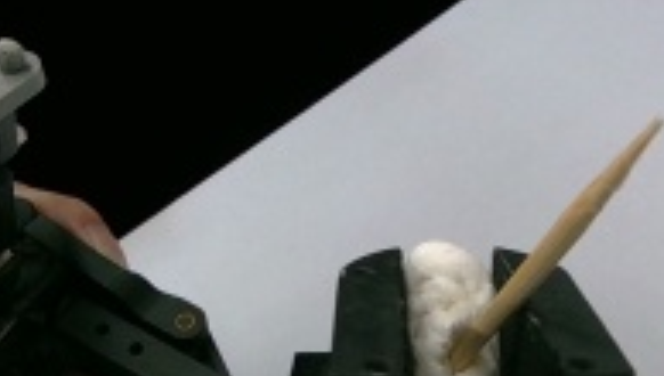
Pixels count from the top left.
(1) Work out whether pixel (491, 87) or pixel (641, 76) is the more distant one.
1. pixel (641, 76)
2. pixel (491, 87)
Solution: 2
(2) quick q: pixel (97, 261) under 12 centimeters from the cam?
1. No
2. Yes
Solution: 1
(3) Which is farther away in this picture, pixel (614, 217) or pixel (5, 292)?
1. pixel (5, 292)
2. pixel (614, 217)
Solution: 2
(4) How distant is pixel (614, 217) from pixel (641, 76)?
1. 9 centimeters
2. 14 centimeters
Solution: 1
(5) Pixel (179, 213) is less than 30 centimeters from camera, true?
1. No
2. Yes
Solution: 1
(6) How far apart, point to point, are pixel (97, 261) and pixel (179, 213)?
1. 28 centimeters
2. 44 centimeters
3. 12 centimeters
4. 18 centimeters
Solution: 1
(7) How much distance separates the camera from pixel (289, 138)?
1. 46 centimeters
2. 96 centimeters
Solution: 1
